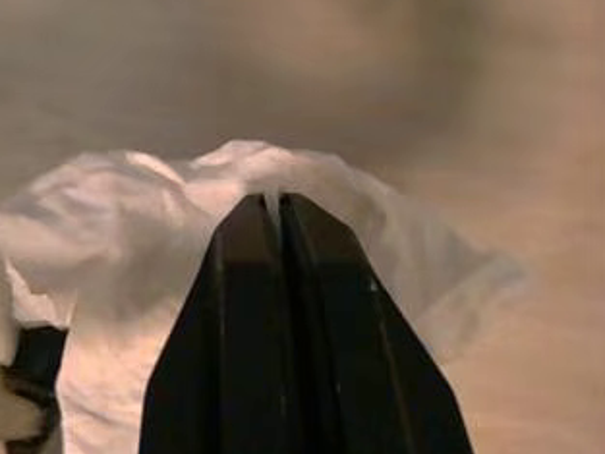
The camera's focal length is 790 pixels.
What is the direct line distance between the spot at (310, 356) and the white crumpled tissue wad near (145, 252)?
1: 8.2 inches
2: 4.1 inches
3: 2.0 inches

3

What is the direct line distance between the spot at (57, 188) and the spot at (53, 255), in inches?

0.4 inches

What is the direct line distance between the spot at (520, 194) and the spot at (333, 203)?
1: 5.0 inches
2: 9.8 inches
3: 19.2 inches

3

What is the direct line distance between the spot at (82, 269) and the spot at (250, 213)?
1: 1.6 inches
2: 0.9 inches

1

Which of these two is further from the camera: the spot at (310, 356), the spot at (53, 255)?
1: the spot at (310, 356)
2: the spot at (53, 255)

2

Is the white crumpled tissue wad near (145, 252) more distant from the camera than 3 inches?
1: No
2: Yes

2

